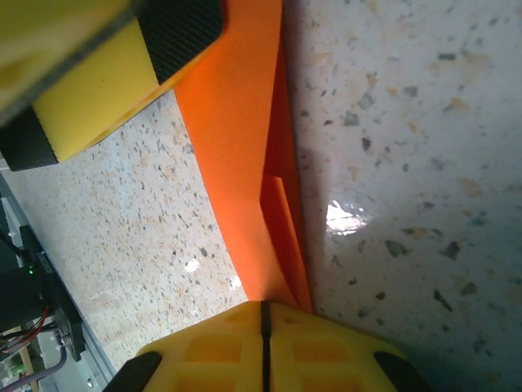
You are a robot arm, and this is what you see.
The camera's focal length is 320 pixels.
Describe the move, relative to the hand, that would put the fingertips at the tapering strip located at (245,140). Round it. Spell it out. Answer: left by zero inches / up by two inches / forward by zero inches
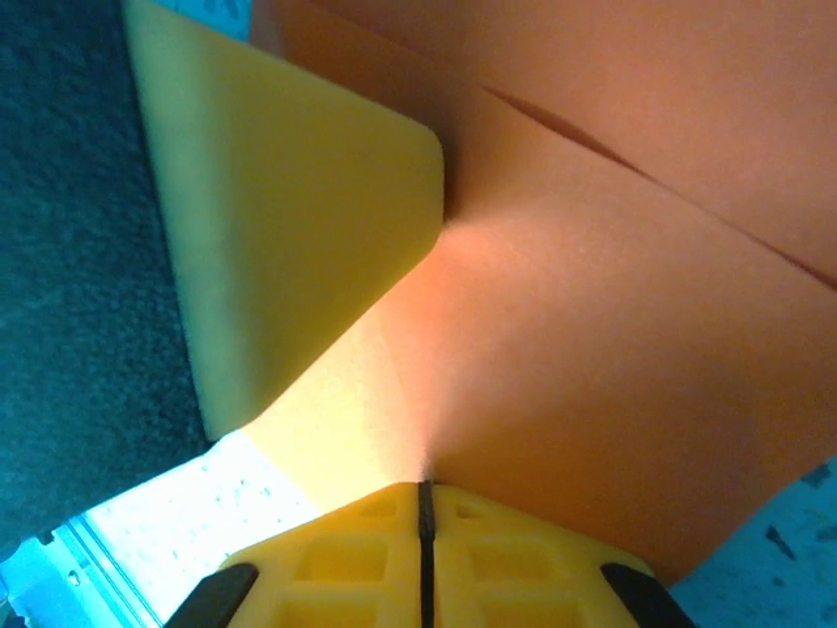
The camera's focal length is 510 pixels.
Describe the move, relative to the hand, that would put the fingertips at the yellow slab located at (300,223). Round it. Spell it out. Answer: left by zero inches / up by two inches / back by one inch
